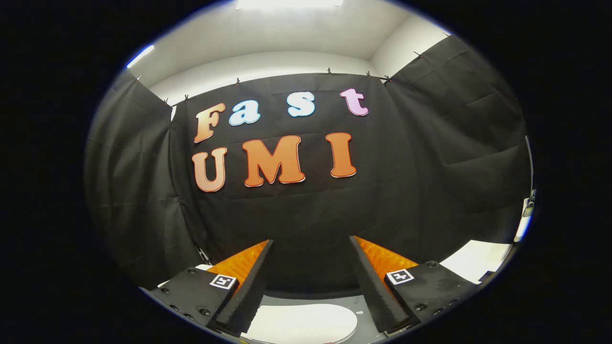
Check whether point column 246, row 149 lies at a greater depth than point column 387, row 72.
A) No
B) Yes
A) No
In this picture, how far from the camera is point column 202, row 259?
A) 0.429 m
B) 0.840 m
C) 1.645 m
B) 0.840 m
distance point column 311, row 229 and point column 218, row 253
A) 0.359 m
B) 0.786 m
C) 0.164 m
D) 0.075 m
B) 0.786 m
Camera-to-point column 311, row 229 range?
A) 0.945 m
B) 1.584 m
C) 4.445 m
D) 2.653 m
A) 0.945 m
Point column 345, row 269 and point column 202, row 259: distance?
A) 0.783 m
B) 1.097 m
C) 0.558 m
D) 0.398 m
B) 1.097 m
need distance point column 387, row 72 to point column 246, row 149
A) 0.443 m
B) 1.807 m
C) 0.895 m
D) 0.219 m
B) 1.807 m
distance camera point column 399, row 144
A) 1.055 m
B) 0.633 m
A) 1.055 m
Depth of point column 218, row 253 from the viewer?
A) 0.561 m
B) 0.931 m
B) 0.931 m
